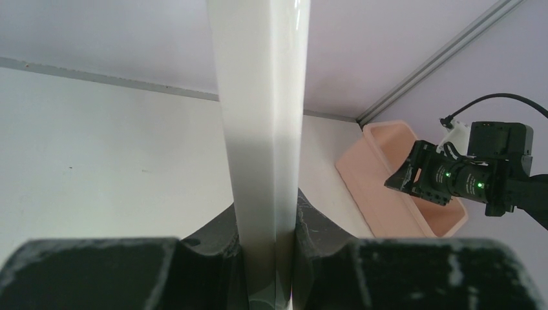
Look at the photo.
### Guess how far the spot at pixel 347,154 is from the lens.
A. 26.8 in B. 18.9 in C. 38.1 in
A. 26.8 in

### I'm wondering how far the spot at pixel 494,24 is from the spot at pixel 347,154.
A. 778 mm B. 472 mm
B. 472 mm

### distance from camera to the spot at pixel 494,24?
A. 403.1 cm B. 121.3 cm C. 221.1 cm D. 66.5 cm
D. 66.5 cm

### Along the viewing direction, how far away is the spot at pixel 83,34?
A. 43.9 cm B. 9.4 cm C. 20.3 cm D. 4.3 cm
A. 43.9 cm

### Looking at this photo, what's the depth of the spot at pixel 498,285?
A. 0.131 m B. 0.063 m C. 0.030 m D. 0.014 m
C. 0.030 m

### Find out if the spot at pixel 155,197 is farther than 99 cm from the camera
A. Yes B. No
B. No

